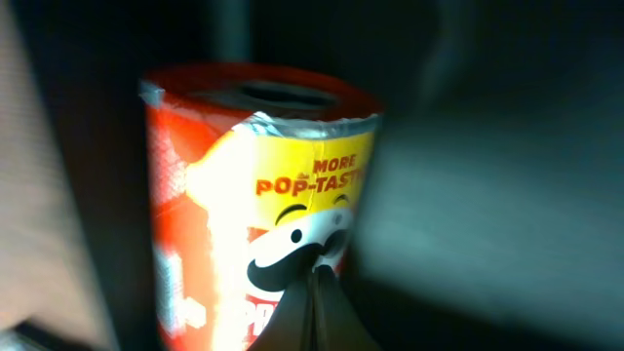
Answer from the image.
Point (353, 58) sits 12.2 cm from the camera.
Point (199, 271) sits 9.2 cm from the camera.
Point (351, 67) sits 12.3 cm from the camera.
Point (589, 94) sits 9.8 cm from the camera.
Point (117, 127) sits 19.2 cm from the camera.
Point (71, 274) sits 29.2 cm from the camera.
